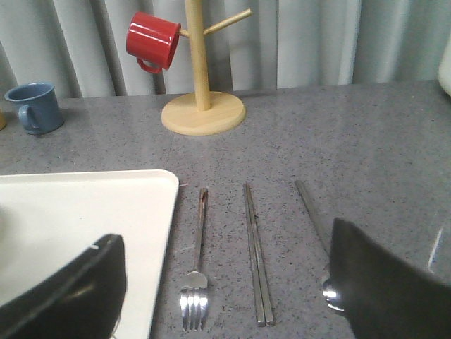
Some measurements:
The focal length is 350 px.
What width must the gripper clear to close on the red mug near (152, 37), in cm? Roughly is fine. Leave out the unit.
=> 7
